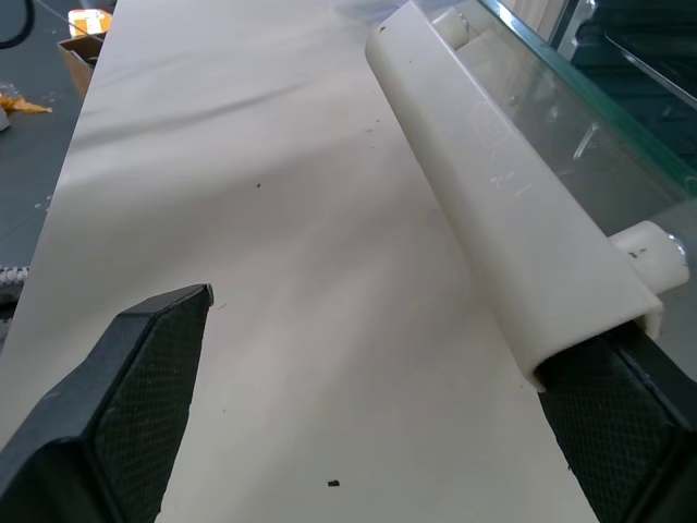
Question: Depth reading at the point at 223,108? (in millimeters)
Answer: 330 mm

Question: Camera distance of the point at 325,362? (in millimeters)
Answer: 183 mm

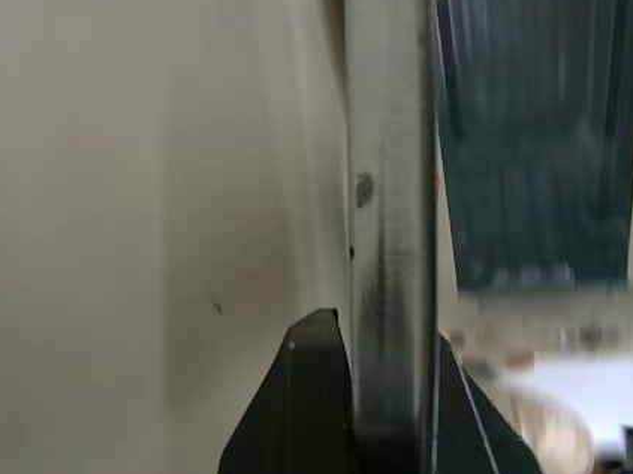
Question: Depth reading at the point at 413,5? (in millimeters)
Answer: 60 mm

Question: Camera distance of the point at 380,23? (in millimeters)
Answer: 60 mm

